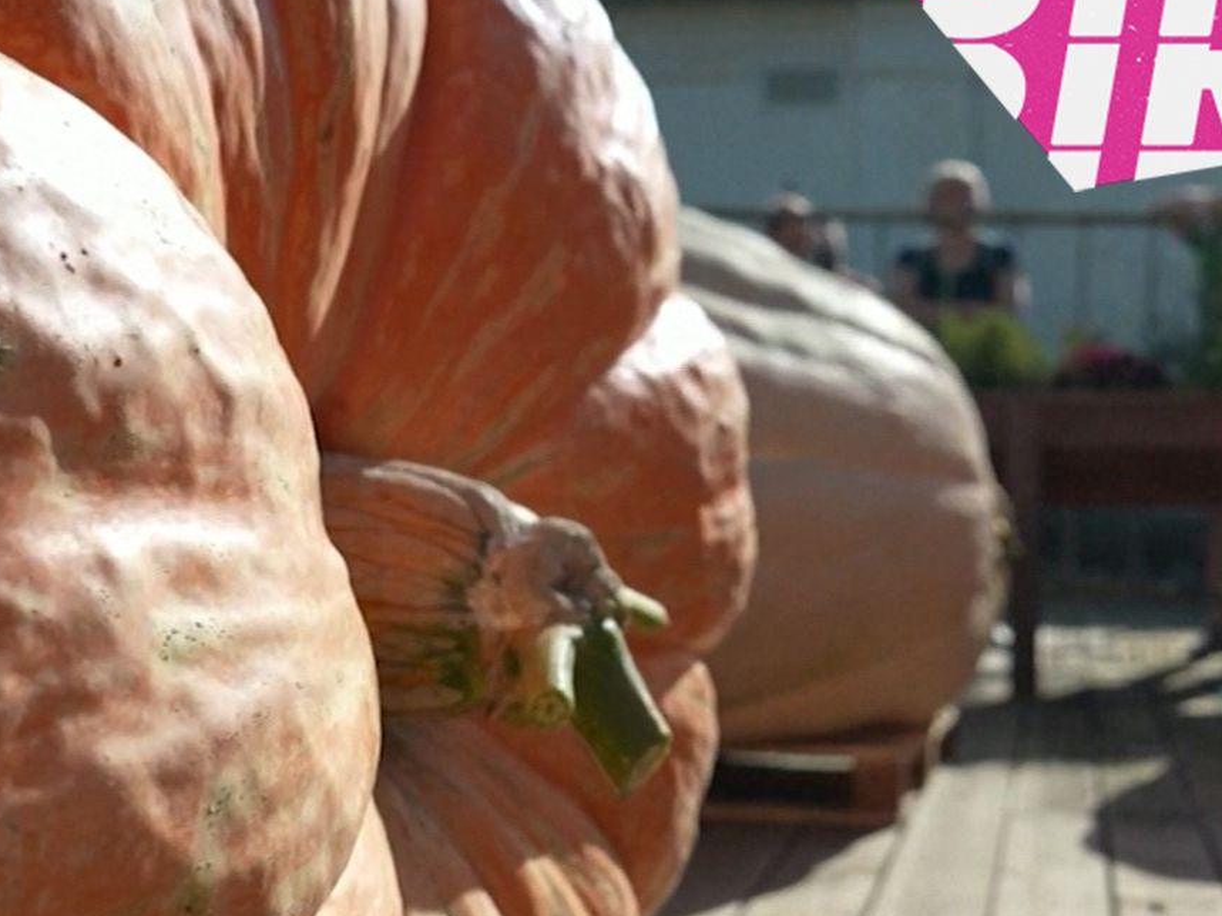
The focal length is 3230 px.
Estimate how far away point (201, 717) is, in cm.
248.6
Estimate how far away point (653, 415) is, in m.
3.02
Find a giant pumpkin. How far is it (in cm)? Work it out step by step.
Pixel: (846, 502)
Opposite edges: (775, 244), (885, 721)
Apparent size = √((885 − 775)² + (721 − 244)²) = 490 px
True size ≈ 69.3 cm
Depth = focal length × true size ÷ apparent size = 3230 × 69.3 ÷ 490 = 456.8 cm
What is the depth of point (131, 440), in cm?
248.2
